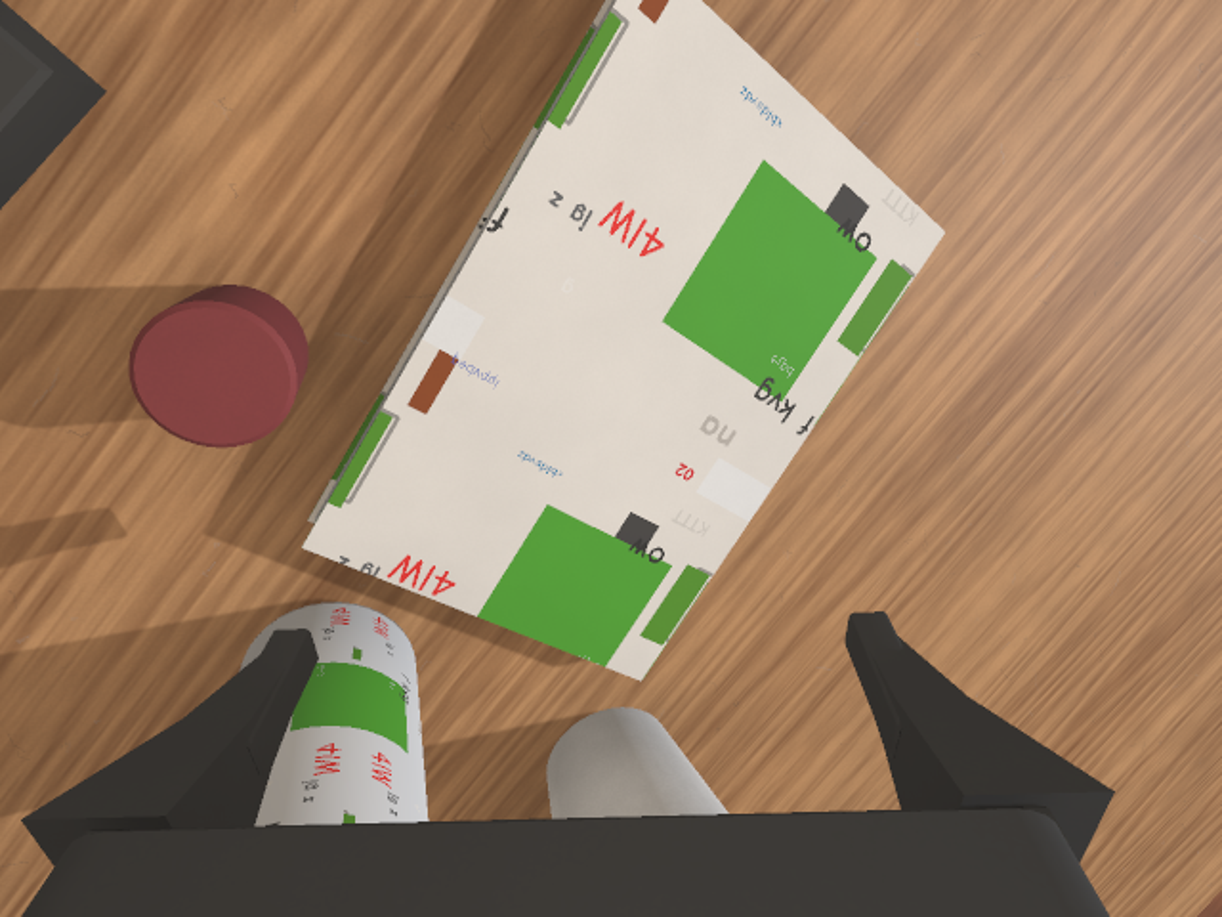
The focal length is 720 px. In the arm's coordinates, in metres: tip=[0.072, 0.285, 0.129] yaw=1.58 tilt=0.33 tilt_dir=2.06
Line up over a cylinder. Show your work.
Cylinder: at (220, 365)
Spot straight below the gripper: (516, 496)
Error right in the image ≈ -0.068 m
Error up in the image ≈ 0.051 m
Image right, in the arm's axes = (cos(yaw), sin(yaw)) = (cos(1.58), sin(1.58)) = (-0.009, 1.000)
Image up, in the arm's axes = (-sin(yaw), cos(yaw)) = (-1.000, -0.009)
Move = error right × image right + error up × image up = -0.068 × (-0.009, 1.000) + 0.051 × (-1.000, -0.009) = (-0.050, -0.068) m
New position = tip + move = (0.072, 0.285) + (-0.050, -0.068) = (0.022, 0.217) m
Length of the move = √((-0.050)² + (-0.068)²) = 0.084 m
Lined up before the move (within 0.02 m)? 0.084 ≥ 0.02, so no
